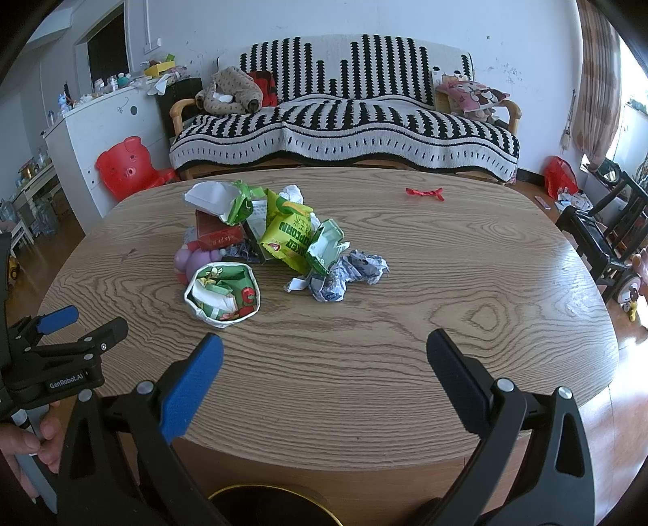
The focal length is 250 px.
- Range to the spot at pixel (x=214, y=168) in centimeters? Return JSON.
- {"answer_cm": 102.7}
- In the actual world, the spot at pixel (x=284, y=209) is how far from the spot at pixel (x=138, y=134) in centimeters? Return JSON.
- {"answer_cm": 158.8}
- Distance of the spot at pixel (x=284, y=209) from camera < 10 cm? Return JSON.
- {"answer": false}
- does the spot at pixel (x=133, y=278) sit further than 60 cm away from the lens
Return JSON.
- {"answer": false}
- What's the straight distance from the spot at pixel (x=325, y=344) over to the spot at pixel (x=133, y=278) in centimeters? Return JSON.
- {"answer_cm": 32.4}
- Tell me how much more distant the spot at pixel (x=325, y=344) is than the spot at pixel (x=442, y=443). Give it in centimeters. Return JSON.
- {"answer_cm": 8.4}
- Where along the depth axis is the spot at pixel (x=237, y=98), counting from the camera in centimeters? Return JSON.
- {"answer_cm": 102.2}
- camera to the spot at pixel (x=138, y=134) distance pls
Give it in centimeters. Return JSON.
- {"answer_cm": 107.9}
